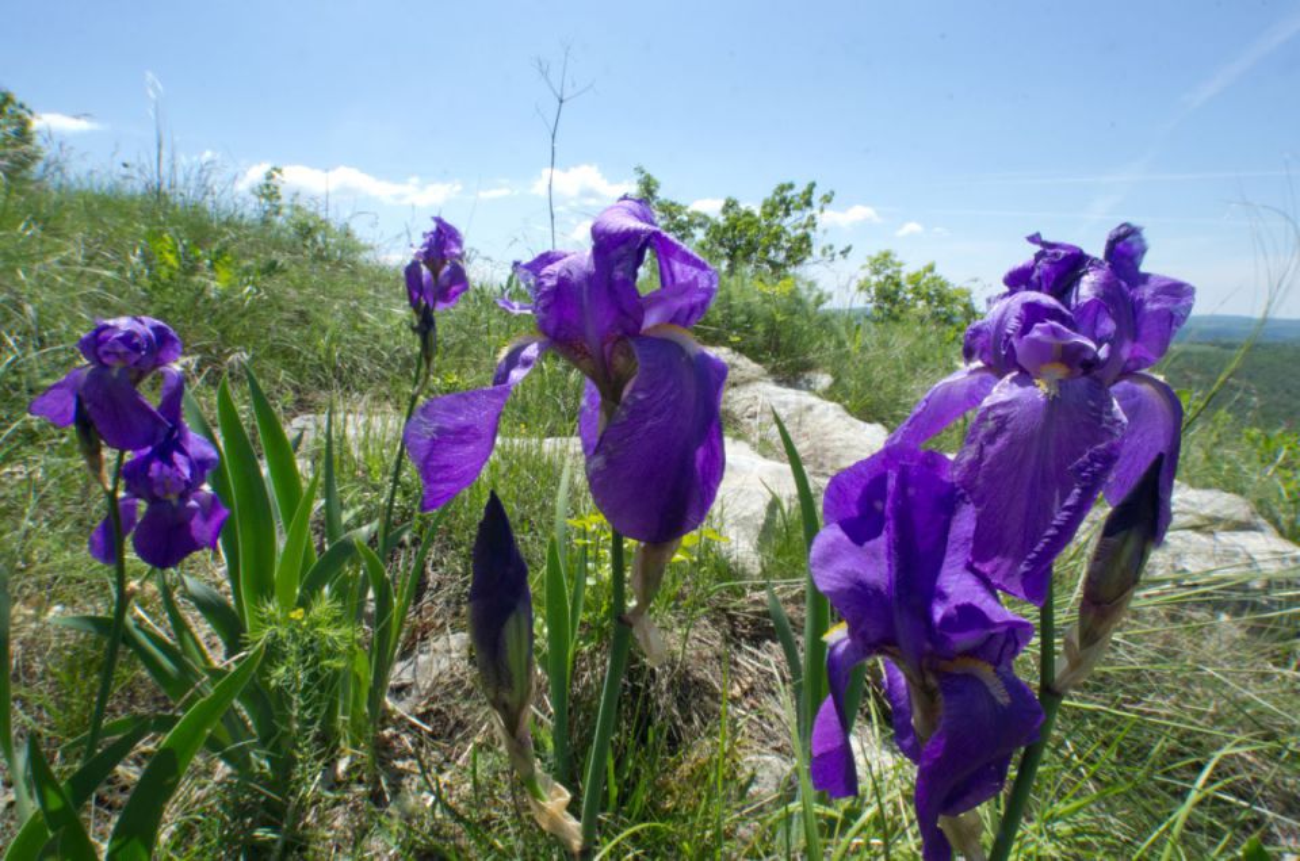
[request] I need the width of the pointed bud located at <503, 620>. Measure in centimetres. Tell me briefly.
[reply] 1.8 cm
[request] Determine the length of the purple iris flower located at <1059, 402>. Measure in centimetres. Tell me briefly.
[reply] It comes to about 10.3 cm.
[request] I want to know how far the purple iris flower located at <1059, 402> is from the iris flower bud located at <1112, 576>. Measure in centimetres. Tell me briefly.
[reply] 4.7 cm
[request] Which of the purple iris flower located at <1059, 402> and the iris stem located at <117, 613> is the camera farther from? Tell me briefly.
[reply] The iris stem sits farther back.
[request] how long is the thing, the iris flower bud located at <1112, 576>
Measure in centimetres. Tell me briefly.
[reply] Around 6.6 cm, longest side.
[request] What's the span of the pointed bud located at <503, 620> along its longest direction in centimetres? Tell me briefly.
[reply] I'd guess 7.2 cm.
